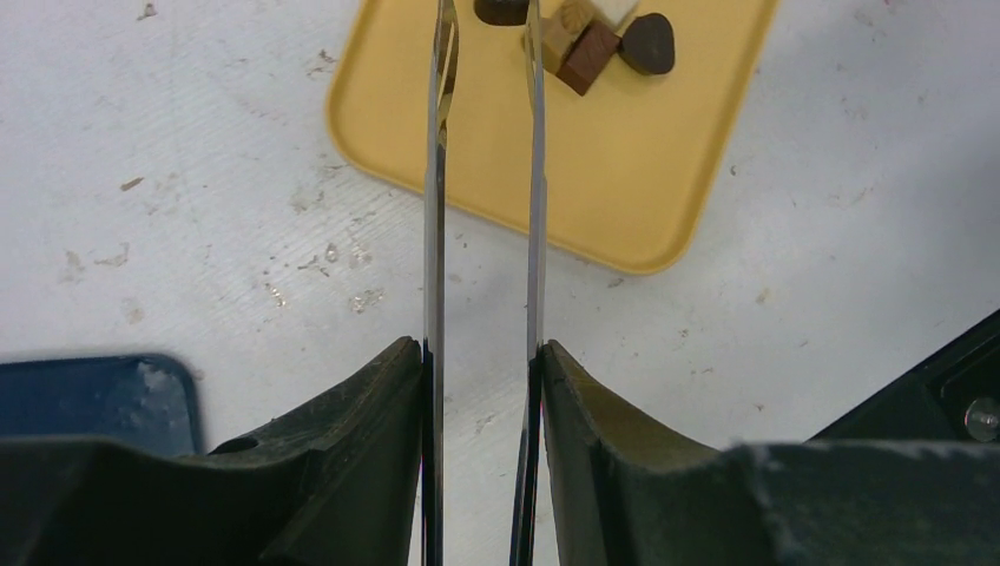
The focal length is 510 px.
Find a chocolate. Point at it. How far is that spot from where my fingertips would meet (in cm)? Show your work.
Where the fingertips would meet: at (479, 347), depth: about 14.9 cm
Chocolate: at (647, 52), depth: about 28.2 cm
Ahead = object depth - fingertip depth = 28.2 - 14.9 = 13.3 cm
Right of the fingertips: about 8.9 cm
Down from the fingertips: about -14.9 cm
Total distance = sqrt(ahead^2 + right^2 + down^2) = sqrt(13.3^2 + 8.9^2 + (-14.9)^2) = 21.9 cm
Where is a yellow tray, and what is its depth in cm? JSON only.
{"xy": [637, 136], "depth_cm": 30.4}
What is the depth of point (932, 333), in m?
0.34
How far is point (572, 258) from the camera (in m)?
0.30
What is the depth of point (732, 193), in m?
0.32
